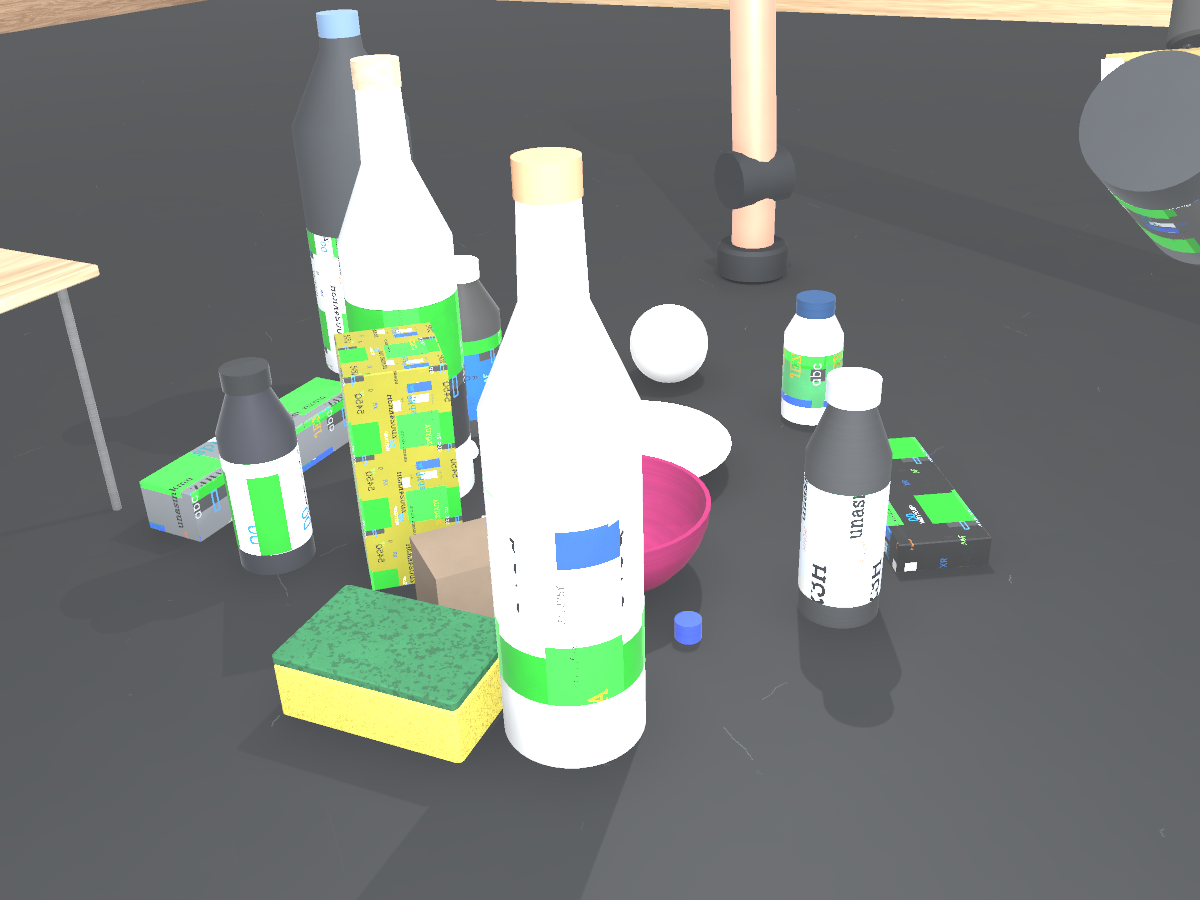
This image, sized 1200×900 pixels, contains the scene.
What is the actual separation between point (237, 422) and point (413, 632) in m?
0.187

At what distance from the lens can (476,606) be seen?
67.9 centimetres

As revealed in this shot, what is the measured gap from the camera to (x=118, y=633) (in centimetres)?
71.2

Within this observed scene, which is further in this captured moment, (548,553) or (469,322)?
(469,322)

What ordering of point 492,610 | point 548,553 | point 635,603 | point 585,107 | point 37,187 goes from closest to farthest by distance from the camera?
point 548,553, point 635,603, point 492,610, point 37,187, point 585,107

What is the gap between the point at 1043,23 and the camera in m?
2.751

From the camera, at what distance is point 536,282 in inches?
19.75

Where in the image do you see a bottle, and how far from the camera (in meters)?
[262, 471], 0.729 meters

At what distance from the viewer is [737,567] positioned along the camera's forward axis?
75.5cm

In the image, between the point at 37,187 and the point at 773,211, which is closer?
the point at 773,211

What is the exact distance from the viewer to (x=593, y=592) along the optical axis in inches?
21.64

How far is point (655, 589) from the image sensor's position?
736 mm

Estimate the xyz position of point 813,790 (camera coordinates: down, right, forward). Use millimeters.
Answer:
(167, 105, 577)

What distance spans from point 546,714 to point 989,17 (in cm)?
270.9

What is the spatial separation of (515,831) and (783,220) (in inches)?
39.89

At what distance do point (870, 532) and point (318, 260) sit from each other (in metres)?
0.485

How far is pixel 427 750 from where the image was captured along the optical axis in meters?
0.604

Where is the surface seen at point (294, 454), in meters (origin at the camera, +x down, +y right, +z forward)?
(0.003, -0.193, 0.744)
